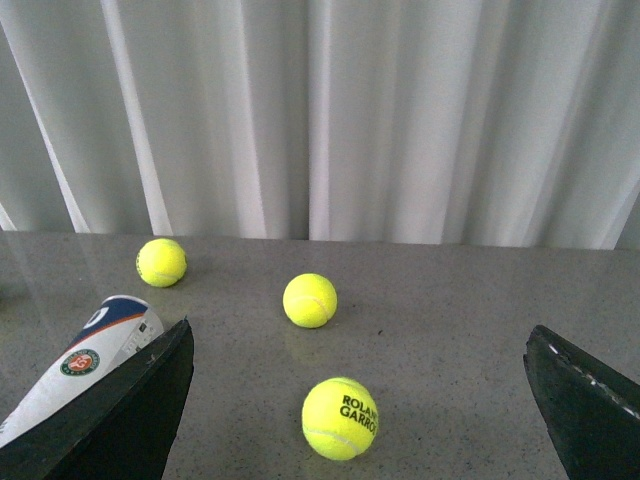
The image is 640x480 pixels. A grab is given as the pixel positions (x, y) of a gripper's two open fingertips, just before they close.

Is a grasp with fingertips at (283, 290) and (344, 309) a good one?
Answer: Yes

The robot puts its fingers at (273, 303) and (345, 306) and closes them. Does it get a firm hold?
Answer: Yes

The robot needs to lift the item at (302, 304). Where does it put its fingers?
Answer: [[278, 294], [342, 313]]

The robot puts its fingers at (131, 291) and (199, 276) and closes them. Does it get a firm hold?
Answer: No

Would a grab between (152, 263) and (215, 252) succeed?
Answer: No

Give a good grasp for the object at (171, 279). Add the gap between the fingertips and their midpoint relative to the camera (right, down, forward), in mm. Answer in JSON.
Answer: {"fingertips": [[130, 271], [193, 258]], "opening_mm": 87, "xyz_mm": [-226, 28, 569]}

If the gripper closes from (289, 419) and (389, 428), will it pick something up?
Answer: Yes

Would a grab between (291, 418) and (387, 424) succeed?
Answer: Yes

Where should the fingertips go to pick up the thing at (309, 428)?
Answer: [[290, 416], [388, 425]]

